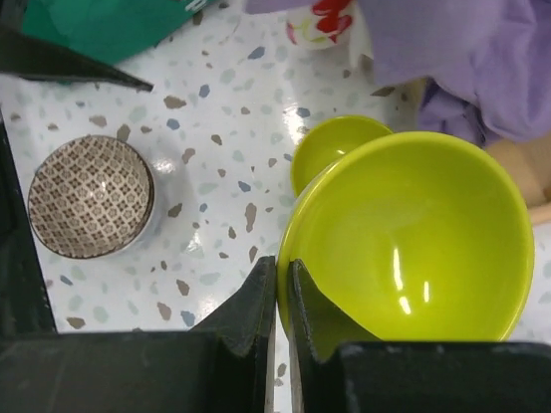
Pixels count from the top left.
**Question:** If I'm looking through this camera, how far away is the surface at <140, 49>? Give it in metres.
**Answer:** 0.45 m.

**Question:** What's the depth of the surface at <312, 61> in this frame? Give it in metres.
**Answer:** 0.44 m.

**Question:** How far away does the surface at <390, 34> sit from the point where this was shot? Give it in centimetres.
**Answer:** 23 cm.

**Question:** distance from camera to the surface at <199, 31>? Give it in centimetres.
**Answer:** 46 cm.

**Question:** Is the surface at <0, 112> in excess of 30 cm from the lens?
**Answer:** Yes.

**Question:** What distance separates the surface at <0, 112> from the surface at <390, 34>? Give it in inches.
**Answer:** 18 in.

